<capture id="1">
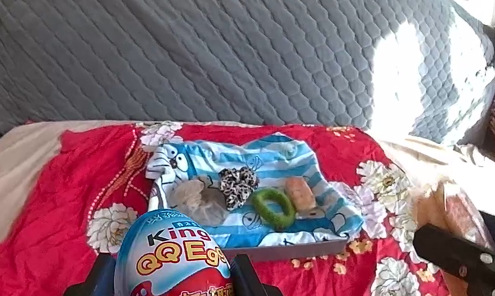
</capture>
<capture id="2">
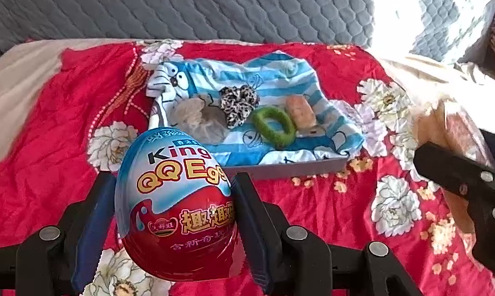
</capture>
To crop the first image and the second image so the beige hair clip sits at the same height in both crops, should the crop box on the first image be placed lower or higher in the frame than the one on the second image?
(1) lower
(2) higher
1
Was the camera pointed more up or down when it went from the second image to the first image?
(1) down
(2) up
2
